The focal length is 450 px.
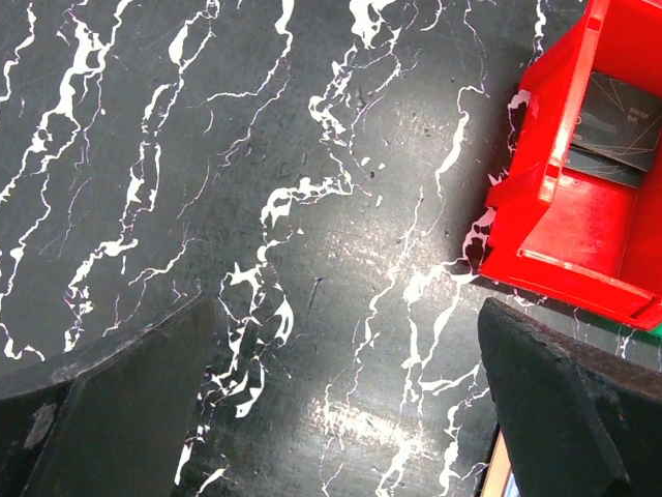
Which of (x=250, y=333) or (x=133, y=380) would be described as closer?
(x=133, y=380)

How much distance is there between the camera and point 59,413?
0.07 m

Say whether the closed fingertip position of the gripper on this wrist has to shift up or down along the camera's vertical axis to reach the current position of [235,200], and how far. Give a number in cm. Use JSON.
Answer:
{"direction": "up", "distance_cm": 5.0}

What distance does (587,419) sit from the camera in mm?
80

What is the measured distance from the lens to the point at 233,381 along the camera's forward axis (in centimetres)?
28.4

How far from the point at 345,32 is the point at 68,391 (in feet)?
0.98

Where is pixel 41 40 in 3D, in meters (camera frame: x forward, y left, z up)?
(0.296, 0.187, 0.134)

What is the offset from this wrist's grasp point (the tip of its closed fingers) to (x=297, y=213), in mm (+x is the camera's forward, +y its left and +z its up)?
(148, 26, 42)

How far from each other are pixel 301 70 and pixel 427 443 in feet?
0.86

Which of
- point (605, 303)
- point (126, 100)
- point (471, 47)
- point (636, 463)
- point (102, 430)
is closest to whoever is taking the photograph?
point (636, 463)

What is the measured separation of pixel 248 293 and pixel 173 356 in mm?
170

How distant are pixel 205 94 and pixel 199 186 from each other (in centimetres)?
6.2

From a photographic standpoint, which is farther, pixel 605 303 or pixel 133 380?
pixel 605 303

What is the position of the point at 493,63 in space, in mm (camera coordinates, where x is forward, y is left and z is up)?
(318, -118, 133)

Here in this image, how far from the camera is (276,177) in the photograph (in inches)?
11.74

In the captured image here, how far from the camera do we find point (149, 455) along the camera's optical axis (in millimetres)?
106

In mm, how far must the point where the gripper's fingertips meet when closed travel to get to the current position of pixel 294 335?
147

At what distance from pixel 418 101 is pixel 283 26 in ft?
0.35

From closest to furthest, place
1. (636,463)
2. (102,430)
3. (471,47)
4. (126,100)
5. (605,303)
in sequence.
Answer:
(636,463) < (102,430) < (605,303) < (126,100) < (471,47)

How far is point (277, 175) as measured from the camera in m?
0.30

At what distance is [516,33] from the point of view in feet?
1.05

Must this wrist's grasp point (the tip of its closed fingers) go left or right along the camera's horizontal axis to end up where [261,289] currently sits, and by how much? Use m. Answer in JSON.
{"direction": "left", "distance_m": 0.049}

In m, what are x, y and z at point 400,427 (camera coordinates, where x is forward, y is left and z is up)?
(0.288, -0.046, -0.116)

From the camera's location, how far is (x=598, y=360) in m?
0.09

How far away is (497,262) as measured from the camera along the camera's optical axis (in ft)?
0.87

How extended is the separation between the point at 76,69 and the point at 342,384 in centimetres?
26.7
